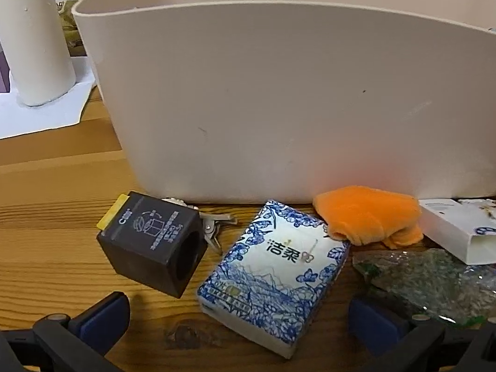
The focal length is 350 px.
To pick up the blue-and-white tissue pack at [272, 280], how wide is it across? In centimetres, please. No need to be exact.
About 5 centimetres.
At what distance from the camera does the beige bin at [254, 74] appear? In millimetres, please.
About 127 millimetres.
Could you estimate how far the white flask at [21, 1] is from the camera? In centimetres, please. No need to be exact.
About 22 centimetres.
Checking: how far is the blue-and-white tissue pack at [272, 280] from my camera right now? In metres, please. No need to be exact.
About 0.14 metres.
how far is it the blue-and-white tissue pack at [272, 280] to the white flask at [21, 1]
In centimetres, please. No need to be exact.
About 31 centimetres.
